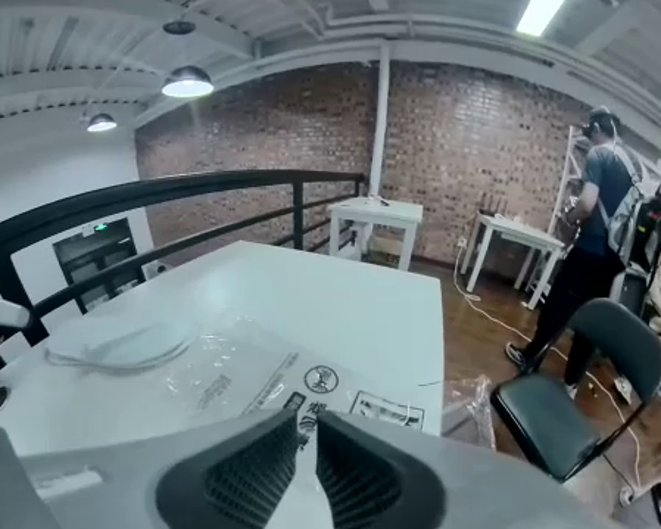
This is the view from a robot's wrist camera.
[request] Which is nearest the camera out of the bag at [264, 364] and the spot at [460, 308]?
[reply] Looking at the bag at [264, 364] and the spot at [460, 308], what sits nearer the lens is the bag at [264, 364].
